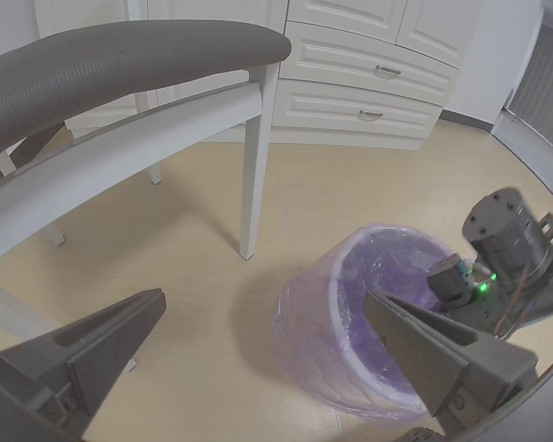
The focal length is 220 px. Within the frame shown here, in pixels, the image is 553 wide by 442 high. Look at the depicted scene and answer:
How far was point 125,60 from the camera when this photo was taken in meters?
0.080

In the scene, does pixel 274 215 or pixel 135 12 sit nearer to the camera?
pixel 135 12

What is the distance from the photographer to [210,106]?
17.3 cm

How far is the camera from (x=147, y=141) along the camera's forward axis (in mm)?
138

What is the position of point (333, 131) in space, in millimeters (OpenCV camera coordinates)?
(237, -359, 838)

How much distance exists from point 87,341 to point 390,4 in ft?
3.029

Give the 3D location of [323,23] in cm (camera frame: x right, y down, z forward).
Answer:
(15.2, -58.0, 49.3)

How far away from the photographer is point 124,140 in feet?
0.401

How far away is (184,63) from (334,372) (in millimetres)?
299

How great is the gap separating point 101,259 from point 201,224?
26.3cm

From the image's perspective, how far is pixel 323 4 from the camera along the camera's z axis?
44.7 centimetres

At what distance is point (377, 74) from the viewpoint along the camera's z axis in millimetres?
645

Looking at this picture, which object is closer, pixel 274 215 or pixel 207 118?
pixel 207 118

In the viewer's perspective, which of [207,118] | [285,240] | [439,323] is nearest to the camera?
[439,323]

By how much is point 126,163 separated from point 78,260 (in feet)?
1.589

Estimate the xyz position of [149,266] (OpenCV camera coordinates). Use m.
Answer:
(-0.283, 0.111, 0.453)

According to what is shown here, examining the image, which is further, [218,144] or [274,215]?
[218,144]

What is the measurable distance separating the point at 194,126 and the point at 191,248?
388 mm

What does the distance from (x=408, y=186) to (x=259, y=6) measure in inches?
31.81

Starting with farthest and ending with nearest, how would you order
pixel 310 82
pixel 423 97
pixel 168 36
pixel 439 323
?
pixel 423 97
pixel 310 82
pixel 168 36
pixel 439 323

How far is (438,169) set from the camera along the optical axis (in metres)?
0.923

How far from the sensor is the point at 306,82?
25.42 inches

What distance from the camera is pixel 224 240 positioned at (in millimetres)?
534
